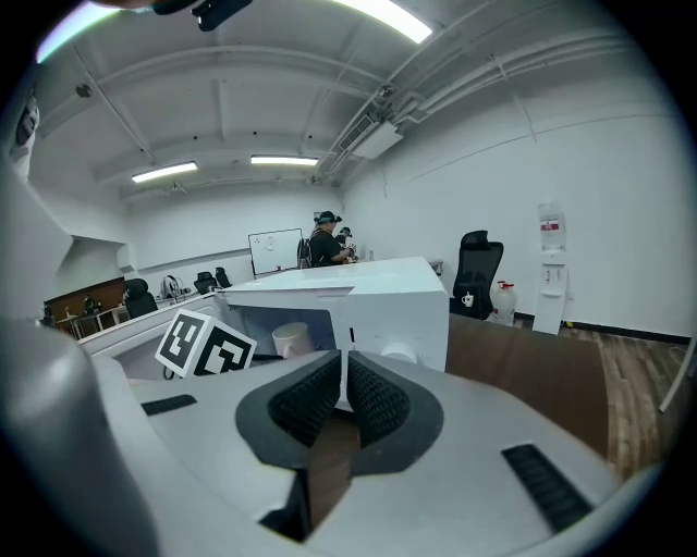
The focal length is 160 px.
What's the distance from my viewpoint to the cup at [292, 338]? The distance between the lens and the cup at [292, 338] is 299 mm.
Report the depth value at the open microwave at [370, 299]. The distance from the camera to the open microwave at [370, 299] is 155 mm.
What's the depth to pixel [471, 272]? Pixel [471, 272] lies at roughly 1364 mm from the camera.
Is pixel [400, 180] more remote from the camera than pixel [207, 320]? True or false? True.
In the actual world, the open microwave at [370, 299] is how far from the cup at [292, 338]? The distance of the open microwave at [370, 299] from the cup at [292, 338] is about 218 mm.
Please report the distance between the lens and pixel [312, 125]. From where the picture was taken, pixel [312, 125] is about 2321 mm away.
